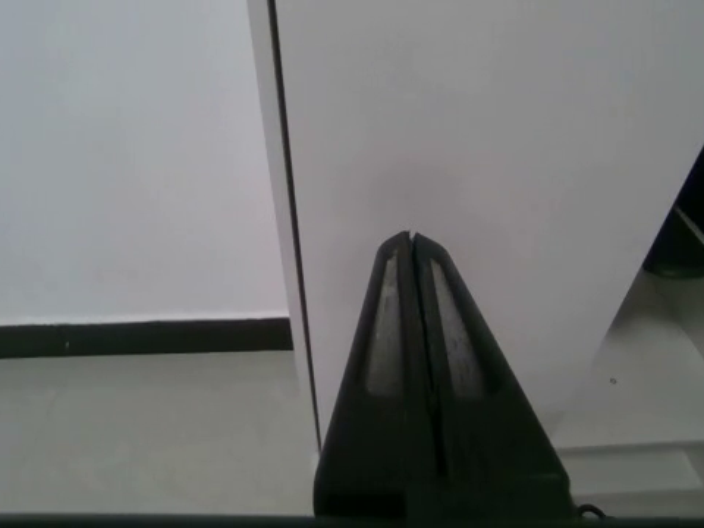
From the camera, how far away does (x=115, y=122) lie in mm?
534

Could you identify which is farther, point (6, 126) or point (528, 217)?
point (6, 126)

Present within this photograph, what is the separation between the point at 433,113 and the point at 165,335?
2.012ft

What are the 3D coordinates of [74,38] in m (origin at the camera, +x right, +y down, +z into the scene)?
(-0.269, -0.218, 0.480)

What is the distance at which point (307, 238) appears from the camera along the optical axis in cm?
29.4

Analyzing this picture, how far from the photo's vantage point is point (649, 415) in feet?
1.779

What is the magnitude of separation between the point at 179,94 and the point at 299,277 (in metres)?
0.310

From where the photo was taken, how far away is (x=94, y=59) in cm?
49.3

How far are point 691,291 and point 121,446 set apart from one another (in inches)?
31.22

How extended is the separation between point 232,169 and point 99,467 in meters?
0.437

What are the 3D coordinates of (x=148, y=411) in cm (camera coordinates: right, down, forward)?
(-29.2, 21.3, 70.4)

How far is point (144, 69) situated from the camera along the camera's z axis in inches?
19.65

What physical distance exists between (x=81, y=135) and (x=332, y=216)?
401 millimetres

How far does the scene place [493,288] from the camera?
334 mm

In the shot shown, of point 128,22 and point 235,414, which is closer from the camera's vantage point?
point 128,22

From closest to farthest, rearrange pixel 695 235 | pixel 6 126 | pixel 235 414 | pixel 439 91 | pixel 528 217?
pixel 439 91 < pixel 528 217 < pixel 695 235 < pixel 6 126 < pixel 235 414

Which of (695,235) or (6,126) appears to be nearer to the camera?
(695,235)

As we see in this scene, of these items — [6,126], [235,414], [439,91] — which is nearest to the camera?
[439,91]

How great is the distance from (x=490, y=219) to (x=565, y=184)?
0.048 meters

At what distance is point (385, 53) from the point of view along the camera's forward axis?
22.6cm

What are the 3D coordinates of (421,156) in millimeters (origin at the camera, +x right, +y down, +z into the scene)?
(38, -59, 263)

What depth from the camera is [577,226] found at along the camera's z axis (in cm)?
30.3

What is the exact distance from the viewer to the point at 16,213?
1.988 feet
